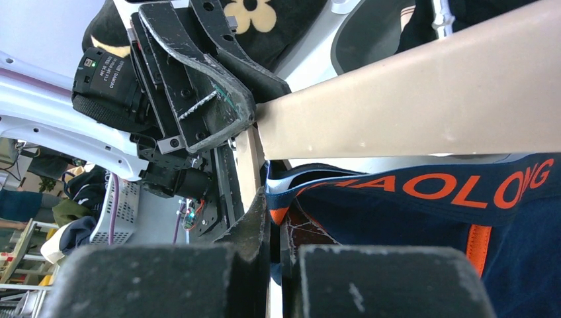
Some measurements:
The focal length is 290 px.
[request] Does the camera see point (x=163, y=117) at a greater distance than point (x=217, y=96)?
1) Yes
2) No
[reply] 1
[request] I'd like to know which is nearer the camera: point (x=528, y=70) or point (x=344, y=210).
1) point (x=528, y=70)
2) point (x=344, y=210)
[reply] 1
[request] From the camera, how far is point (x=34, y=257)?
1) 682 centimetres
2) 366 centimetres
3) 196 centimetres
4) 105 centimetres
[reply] 2
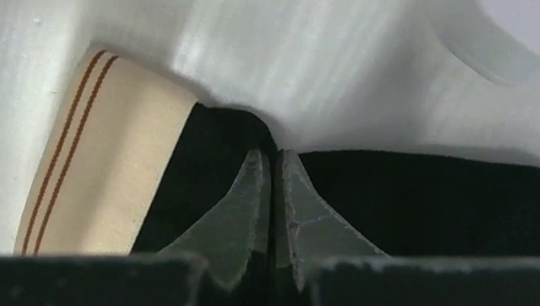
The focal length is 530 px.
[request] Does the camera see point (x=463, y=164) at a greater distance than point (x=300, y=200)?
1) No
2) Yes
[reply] 2
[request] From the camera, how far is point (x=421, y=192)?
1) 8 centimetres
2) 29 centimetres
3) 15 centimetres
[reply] 3
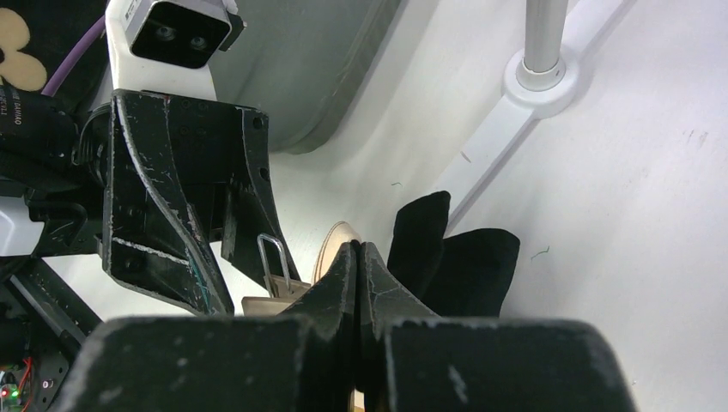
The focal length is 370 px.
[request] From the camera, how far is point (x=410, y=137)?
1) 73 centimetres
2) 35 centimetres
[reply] 2
